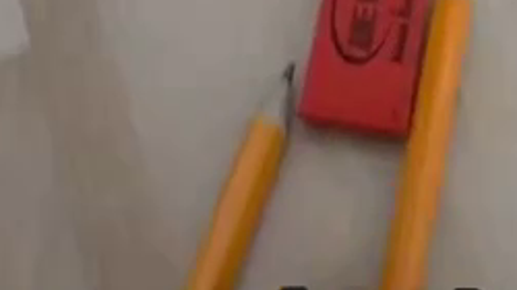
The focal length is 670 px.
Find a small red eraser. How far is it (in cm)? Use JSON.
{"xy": [362, 69], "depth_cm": 11.6}
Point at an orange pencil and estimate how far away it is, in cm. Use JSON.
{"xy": [449, 19], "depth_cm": 12.0}
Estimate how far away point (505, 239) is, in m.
0.112
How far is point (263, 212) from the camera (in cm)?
11.3
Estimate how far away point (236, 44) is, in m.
0.122
